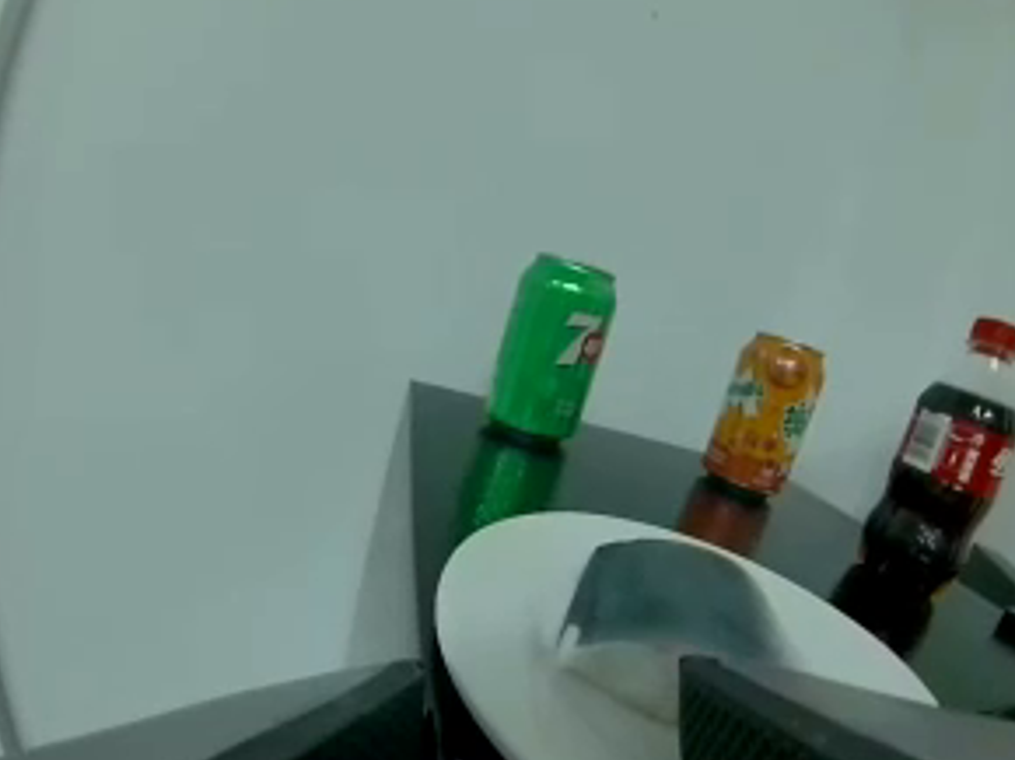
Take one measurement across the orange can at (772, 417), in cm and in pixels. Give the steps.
Physical size ≈ 6.1 cm
Edges: (727, 401), (806, 429)
Size in the image = √((806 − 727)² + (429 − 401)²) = 84 px
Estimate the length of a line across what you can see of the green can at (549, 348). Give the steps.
Physical size ≈ 6.1 cm
Edges: (504, 336), (598, 363)
Size in the image = √((598 − 504)² + (363 − 336)²) = 98 px
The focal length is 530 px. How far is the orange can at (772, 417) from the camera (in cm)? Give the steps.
Depth = focal length × physical size / size in the image = 530 × 6.1 / 84 = 38.5 cm
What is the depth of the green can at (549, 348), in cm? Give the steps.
Depth = focal length × physical size / size in the image = 530 × 6.1 / 98 = 33.0 cm
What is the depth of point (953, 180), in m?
0.592
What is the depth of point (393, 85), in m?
0.351
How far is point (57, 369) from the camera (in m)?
0.302
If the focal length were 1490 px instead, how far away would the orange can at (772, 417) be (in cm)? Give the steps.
Depth = focal length × physical size / size in the image = 1490 × 6.1 / 84 = 108.2 cm
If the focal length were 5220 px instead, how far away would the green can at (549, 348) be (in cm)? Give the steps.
Depth = focal length × physical size / size in the image = 5220 × 6.1 / 98 = 324.9 cm
